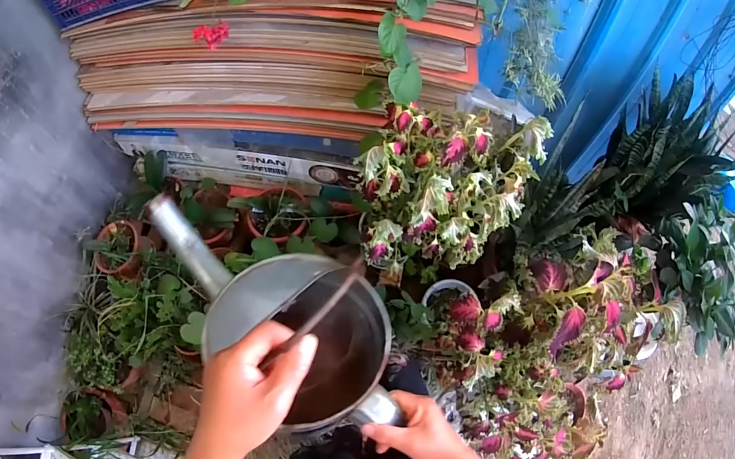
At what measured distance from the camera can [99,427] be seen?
98.3 centimetres

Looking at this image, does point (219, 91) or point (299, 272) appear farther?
point (219, 91)

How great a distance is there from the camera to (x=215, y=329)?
39.2cm

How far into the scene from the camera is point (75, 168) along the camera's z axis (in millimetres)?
1042

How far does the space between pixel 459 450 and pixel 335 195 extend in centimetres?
111.4

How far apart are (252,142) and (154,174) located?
0.387 metres

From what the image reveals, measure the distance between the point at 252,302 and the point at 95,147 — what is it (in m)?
1.223

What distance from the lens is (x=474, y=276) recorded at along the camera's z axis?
1.474m

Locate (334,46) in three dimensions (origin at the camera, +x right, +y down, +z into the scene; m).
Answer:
(-0.061, -0.445, 0.822)

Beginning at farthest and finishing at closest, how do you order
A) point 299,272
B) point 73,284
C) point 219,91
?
point 73,284
point 219,91
point 299,272

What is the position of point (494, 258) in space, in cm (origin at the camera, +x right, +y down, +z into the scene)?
(48.8, 9.9, 136.3)

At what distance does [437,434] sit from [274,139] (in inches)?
40.42

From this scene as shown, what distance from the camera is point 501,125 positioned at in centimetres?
148.5

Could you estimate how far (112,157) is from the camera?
4.064 ft

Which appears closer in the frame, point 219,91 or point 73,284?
point 219,91

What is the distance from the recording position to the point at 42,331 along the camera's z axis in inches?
36.47

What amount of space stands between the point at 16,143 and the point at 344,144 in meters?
1.065

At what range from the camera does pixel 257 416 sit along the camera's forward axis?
23.4cm

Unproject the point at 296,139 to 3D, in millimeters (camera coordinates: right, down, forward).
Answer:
(-222, -294, 1163)

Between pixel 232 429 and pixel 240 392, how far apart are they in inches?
1.27

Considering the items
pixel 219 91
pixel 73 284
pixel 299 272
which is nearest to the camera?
pixel 299 272

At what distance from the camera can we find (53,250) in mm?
968
